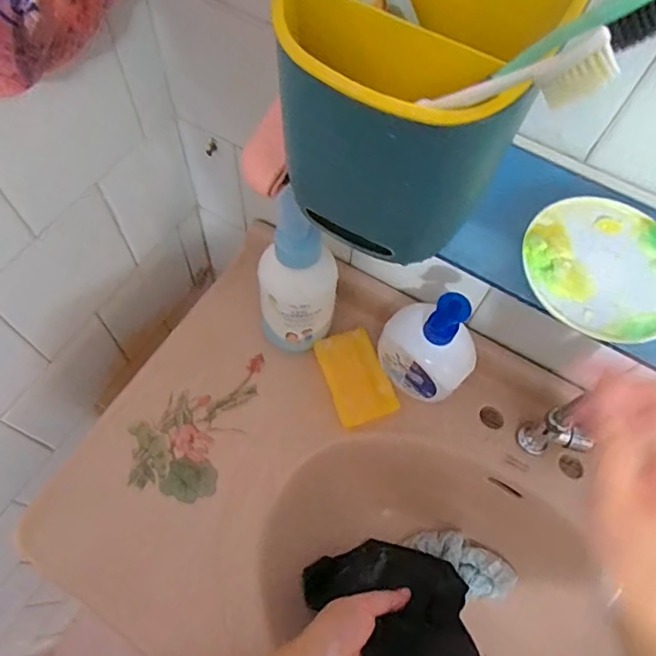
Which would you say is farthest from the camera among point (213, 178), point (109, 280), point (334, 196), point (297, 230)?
point (213, 178)

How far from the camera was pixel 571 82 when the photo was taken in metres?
0.17

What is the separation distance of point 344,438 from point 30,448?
1.249 feet

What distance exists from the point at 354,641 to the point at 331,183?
1.197 feet

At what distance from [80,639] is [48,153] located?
0.97 m

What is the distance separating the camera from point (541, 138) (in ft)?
1.17

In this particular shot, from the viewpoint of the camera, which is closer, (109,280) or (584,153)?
(584,153)

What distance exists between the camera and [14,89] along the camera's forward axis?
34.2cm

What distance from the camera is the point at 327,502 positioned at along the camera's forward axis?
0.57 m

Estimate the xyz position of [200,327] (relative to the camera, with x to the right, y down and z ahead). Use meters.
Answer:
(-0.147, -0.001, 0.595)

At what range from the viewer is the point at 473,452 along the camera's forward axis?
0.58 m

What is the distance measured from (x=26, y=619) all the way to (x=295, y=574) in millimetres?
552

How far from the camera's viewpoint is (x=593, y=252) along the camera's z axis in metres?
0.33

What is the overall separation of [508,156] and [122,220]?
0.41 meters

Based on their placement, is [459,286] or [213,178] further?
[213,178]

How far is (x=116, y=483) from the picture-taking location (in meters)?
0.52

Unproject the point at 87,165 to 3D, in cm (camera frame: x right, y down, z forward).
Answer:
(-23.0, -15.6, 49.2)

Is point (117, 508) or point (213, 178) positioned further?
point (213, 178)

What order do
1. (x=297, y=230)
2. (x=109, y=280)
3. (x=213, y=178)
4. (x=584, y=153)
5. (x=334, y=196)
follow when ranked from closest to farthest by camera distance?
(x=334, y=196), (x=584, y=153), (x=297, y=230), (x=109, y=280), (x=213, y=178)

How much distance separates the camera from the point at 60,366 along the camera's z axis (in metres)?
0.59

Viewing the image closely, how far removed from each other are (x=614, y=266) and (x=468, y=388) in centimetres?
28.0

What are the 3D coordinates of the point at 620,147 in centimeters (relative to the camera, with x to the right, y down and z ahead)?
(19.1, -11.8, 33.8)

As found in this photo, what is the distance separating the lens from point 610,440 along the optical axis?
253 mm
